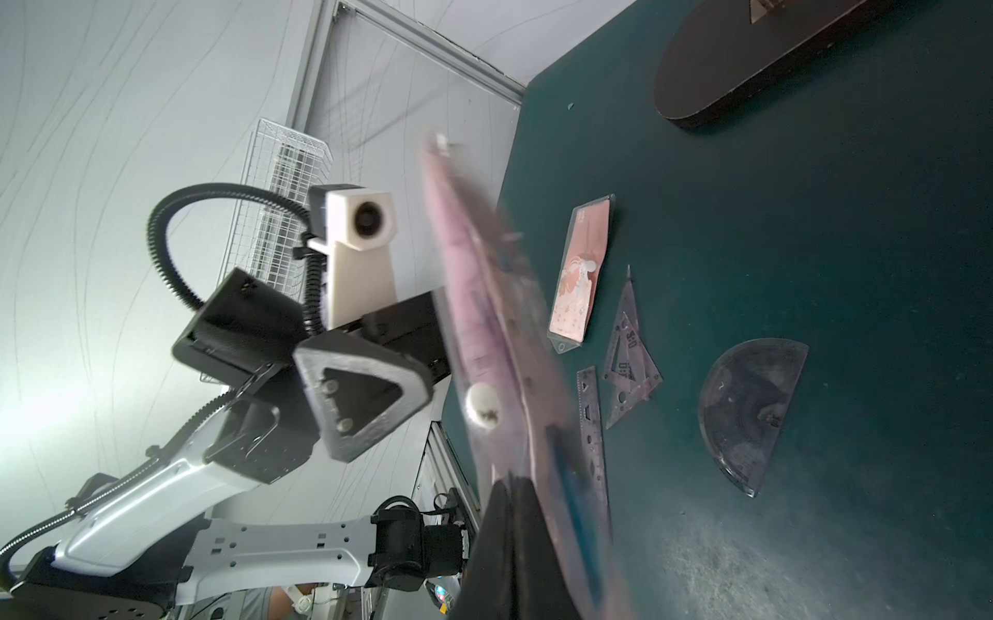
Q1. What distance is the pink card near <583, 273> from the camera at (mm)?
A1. 413

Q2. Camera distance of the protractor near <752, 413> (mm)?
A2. 239

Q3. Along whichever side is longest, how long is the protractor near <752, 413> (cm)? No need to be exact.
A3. 9

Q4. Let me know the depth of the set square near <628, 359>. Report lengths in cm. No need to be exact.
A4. 34

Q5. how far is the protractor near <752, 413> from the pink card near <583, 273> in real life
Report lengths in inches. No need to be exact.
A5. 9

